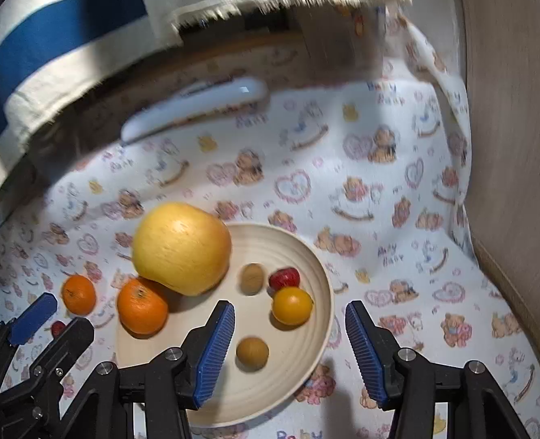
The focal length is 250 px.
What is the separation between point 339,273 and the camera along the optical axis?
0.244m

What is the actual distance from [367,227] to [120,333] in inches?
10.16

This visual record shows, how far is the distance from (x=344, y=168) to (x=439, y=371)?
19.7cm

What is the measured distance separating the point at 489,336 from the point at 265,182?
0.255m

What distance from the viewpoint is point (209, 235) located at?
189 mm

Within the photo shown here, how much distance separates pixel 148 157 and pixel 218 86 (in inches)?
3.58

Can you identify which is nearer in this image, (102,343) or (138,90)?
(102,343)

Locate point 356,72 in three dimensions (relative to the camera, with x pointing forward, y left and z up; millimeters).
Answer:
(197, -78, 142)

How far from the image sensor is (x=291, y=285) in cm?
19.1

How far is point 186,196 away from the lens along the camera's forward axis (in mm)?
241

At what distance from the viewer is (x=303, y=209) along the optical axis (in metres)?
0.251

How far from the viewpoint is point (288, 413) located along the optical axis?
12.9 centimetres

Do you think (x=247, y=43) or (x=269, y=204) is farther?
(x=247, y=43)

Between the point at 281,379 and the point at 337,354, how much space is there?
46mm

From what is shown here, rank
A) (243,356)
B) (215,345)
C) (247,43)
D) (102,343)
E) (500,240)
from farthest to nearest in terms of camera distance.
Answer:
1. (247,43)
2. (102,343)
3. (500,240)
4. (243,356)
5. (215,345)

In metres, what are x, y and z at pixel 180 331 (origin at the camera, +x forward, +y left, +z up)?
(0.194, 0.081, -0.096)

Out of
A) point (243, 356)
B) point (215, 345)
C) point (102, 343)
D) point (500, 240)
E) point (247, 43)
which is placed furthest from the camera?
point (247, 43)

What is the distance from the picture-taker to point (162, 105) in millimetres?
190

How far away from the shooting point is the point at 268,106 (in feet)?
0.649

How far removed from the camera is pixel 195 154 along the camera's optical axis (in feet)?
0.706

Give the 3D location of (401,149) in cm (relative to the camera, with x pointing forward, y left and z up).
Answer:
(21.1, -12.6, 7.0)

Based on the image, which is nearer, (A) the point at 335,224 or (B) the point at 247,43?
(A) the point at 335,224

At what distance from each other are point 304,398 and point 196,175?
208 millimetres
